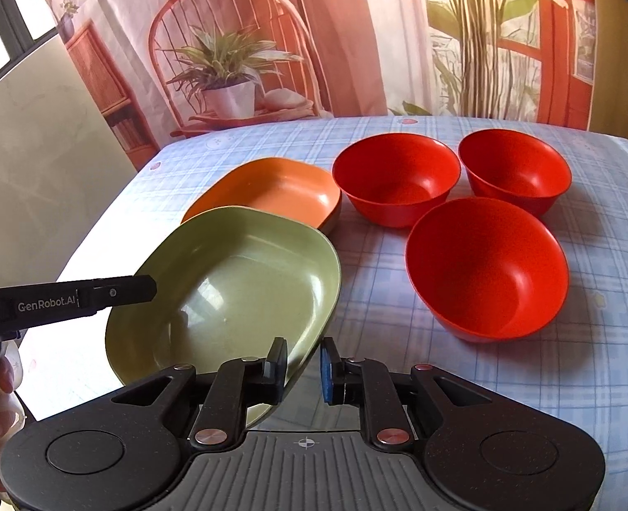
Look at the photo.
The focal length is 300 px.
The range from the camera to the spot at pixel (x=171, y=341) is 18.1 centimetres.
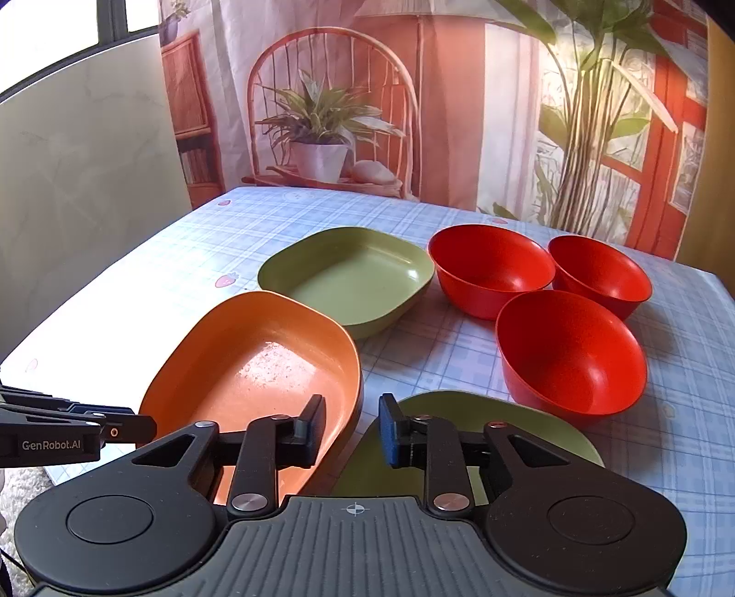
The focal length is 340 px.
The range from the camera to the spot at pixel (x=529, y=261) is 31.4 centimetres.
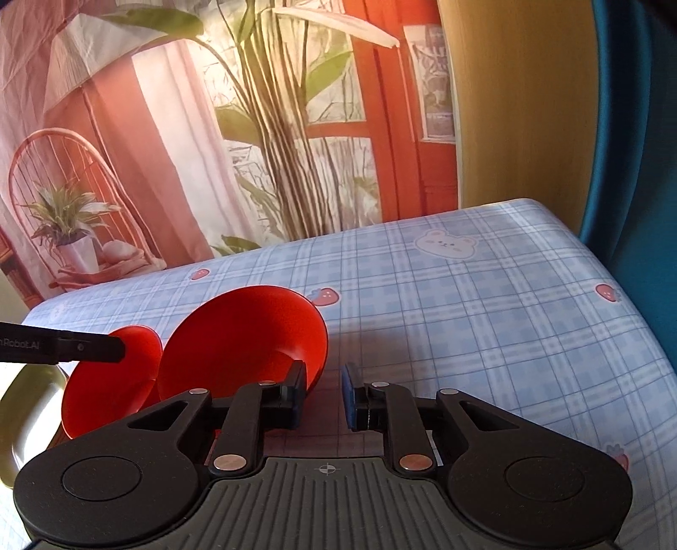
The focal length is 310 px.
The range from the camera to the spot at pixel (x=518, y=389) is 18.3 centimetres.
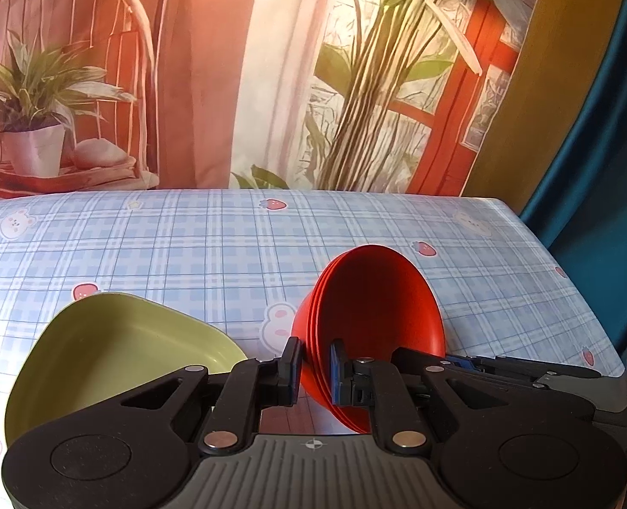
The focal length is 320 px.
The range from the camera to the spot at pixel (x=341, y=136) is 46.1 centimetres.
